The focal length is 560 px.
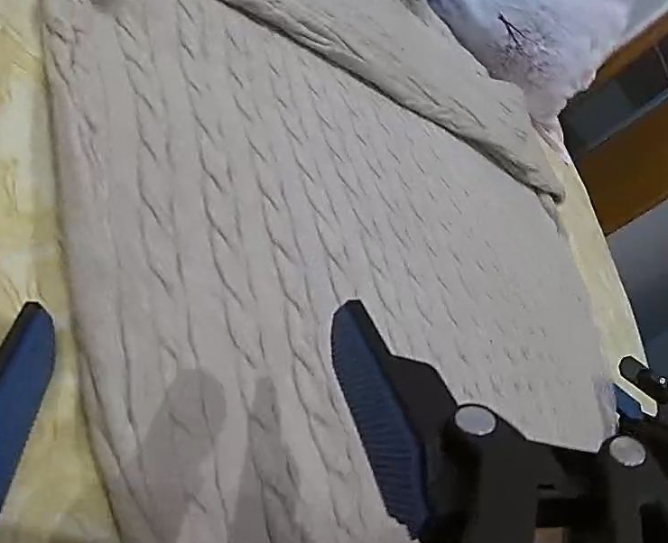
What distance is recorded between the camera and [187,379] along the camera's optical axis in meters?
0.140

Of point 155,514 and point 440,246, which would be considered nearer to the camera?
point 155,514

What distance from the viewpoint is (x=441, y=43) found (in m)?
0.489

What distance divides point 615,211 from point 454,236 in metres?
1.776

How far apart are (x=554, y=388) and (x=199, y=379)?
281 millimetres

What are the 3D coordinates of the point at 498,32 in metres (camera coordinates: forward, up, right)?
(0.536, 0.242, 0.187)

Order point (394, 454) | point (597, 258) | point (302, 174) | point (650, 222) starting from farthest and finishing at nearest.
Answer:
point (650, 222)
point (597, 258)
point (302, 174)
point (394, 454)

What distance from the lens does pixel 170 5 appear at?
0.196m

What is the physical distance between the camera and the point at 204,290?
0.509 feet

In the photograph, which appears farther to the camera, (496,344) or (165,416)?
(496,344)

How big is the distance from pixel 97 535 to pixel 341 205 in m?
0.161

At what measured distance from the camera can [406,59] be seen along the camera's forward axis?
38.9 centimetres

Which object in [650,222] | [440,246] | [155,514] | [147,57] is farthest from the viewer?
[650,222]

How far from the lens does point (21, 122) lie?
133 millimetres

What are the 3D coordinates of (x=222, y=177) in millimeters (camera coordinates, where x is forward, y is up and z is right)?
(180, 31, -37)

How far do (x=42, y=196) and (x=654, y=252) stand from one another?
2.716 m

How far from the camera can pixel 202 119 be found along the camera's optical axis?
18.5 cm

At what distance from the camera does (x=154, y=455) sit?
12.4cm

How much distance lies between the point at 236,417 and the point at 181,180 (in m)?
0.074

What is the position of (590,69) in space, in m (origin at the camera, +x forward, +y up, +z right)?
(0.644, 0.241, 0.352)

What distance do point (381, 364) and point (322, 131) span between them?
0.170m

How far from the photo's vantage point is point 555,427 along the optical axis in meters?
0.326
